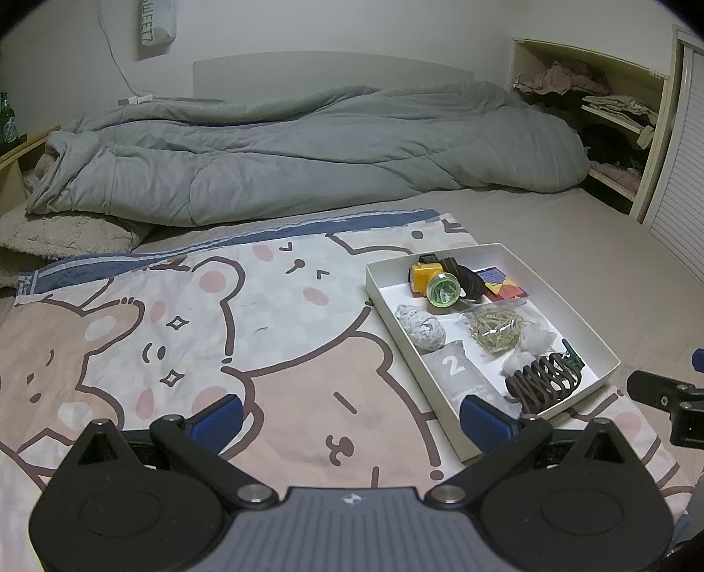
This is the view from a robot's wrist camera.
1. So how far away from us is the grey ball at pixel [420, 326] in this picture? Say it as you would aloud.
forty-one centimetres
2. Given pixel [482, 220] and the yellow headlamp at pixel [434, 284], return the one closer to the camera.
the yellow headlamp at pixel [434, 284]
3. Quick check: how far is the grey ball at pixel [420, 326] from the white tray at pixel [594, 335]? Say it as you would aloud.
twenty-seven centimetres
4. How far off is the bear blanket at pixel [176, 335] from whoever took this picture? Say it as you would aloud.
forty-three centimetres
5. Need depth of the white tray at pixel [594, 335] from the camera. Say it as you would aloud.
thirty-eight centimetres
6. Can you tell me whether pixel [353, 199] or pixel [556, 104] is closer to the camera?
pixel [353, 199]
